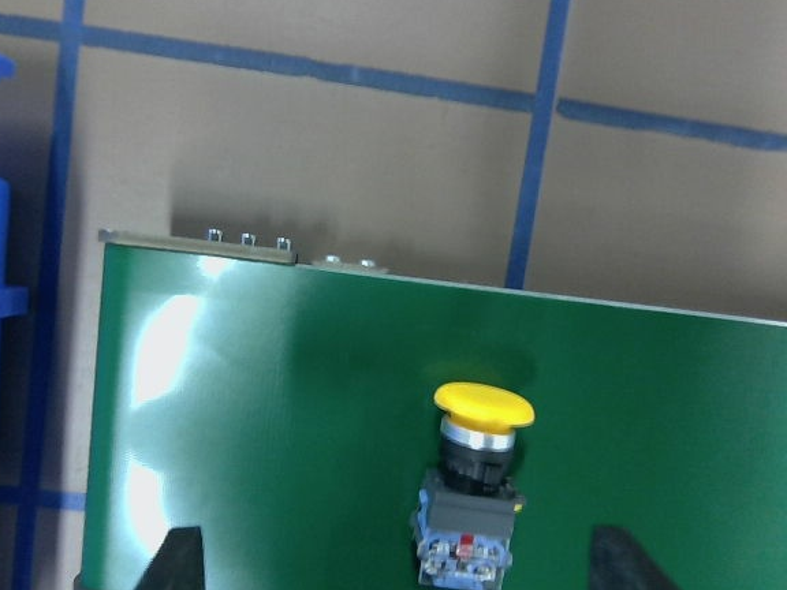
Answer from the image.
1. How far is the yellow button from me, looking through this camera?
Roughly 26 centimeters
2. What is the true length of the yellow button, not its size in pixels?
Roughly 4 centimeters
